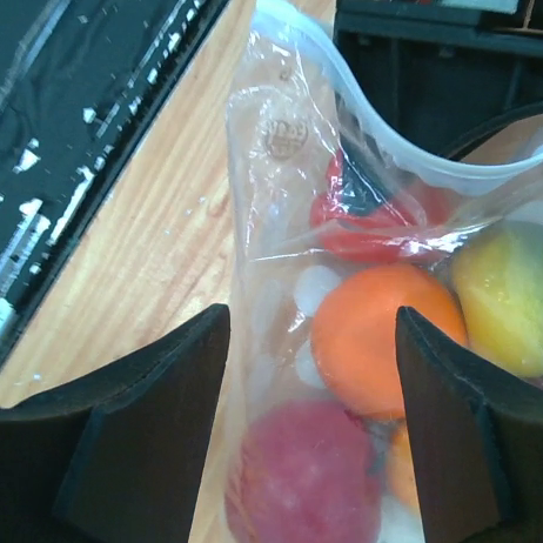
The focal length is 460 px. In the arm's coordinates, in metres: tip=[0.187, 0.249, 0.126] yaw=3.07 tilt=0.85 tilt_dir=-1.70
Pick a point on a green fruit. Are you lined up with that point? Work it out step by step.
Green fruit: pixel (517, 275)
Where the gripper would land, going straight down: (305, 290)
Error right in the image ≈ 0.094 m
Error up in the image ≈ 0.011 m
Image right, in the arm's axes = (cos(yaw), sin(yaw)) = (cos(3.07), sin(3.07)) = (-0.997, 0.072)
Image up, in the arm's axes = (-sin(yaw), cos(yaw)) = (-0.072, -0.997)
Move = error right × image right + error up × image up = 0.094 × (-0.997, 0.072) + 0.011 × (-0.072, -0.997) = (-0.095, -0.004) m
Target = tip + move = (0.187, 0.249) + (-0.095, -0.004) = (0.092, 0.245) m
Distance to move = √((-0.095)² + (-0.004)²) = 0.095 m
Lined up (within 0.02 m)? 0.095 ≥ 0.02, so no
